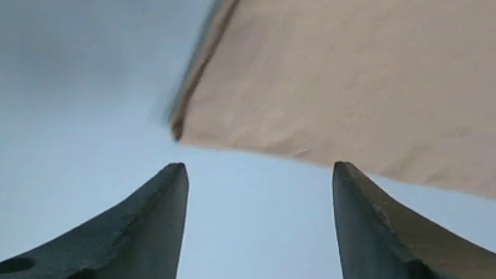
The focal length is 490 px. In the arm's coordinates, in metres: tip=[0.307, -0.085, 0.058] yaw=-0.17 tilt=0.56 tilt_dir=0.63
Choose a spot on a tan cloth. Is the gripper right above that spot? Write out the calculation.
Tan cloth: pixel (438, 13)
Going straight down, the gripper lands at: (214, 115)
Offset right in the picture ≈ 0.099 m
Offset up in the picture ≈ 0.028 m
Picture right, in the arm's axes = (cos(yaw), sin(yaw)) = (cos(-0.17), sin(-0.17)) = (0.986, -0.169)
Picture up, in the arm's axes = (-sin(yaw), cos(yaw)) = (0.169, 0.986)
Move = offset right * picture right + offset up * picture up = 0.099 * (0.986, -0.169) + 0.028 * (0.169, 0.986) = (0.102, 0.011) m
New position = tip + move = (0.307, -0.085) + (0.102, 0.011) = (0.409, -0.074) m
Length of the move = sqrt(0.102^2 + 0.011^2) = 0.103 m
Lined up (within 0.02 m)? 0.103 >= 0.02, so no
